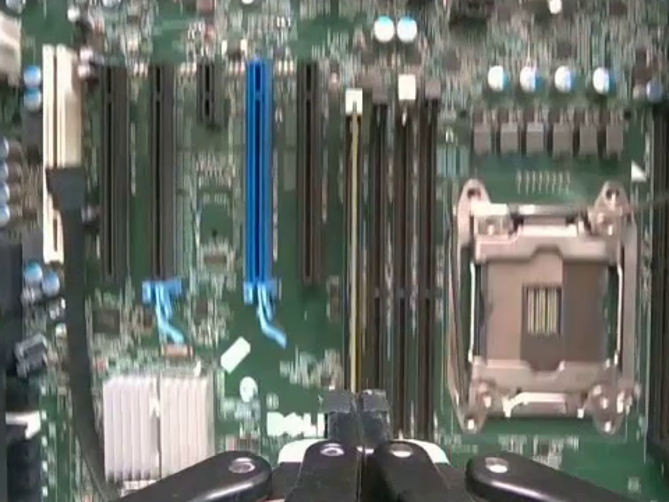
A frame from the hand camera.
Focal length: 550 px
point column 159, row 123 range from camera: 8.8 in
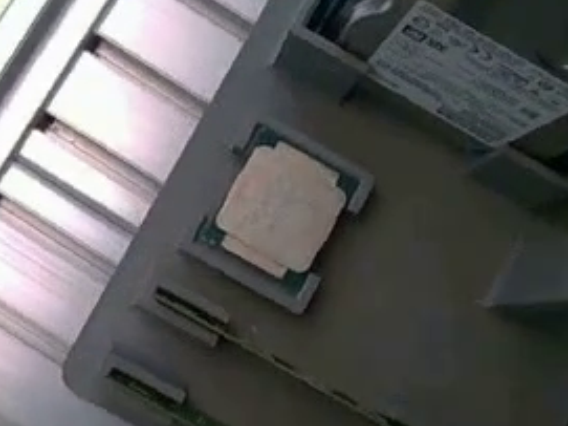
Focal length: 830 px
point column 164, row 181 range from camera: 13.8 in
